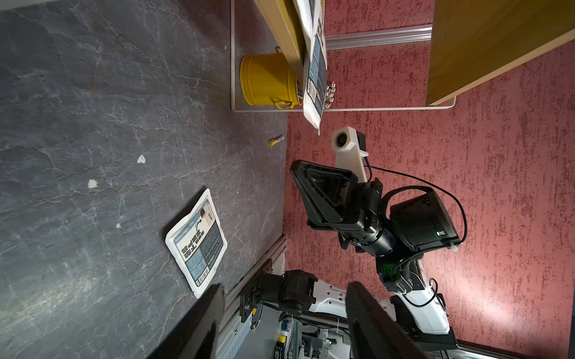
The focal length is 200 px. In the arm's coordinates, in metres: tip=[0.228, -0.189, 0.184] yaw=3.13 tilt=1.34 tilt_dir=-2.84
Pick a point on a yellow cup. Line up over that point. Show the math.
Yellow cup: at (268, 80)
Where the gripper would land: (33, 247)
Offset right in the image ≈ 0.309 m
Offset up in the image ≈ 0.176 m
Image right, in the arm's axes = (cos(yaw), sin(yaw)) = (cos(3.13), sin(3.13)) = (-1.000, 0.012)
Image up, in the arm's axes = (-sin(yaw), cos(yaw)) = (-0.012, -1.000)
Move = offset right * image right + offset up * image up = 0.309 * (-1.000, 0.012) + 0.176 * (-0.012, -1.000) = (-0.311, -0.172) m
Target = tip + move = (0.228, -0.189) + (-0.311, -0.172) = (-0.083, -0.361) m
Distance to move = sqrt((-0.311)^2 + (-0.172)^2) = 0.355 m
Lined up before moving (within 0.02 m)? 0.355 >= 0.02, so no
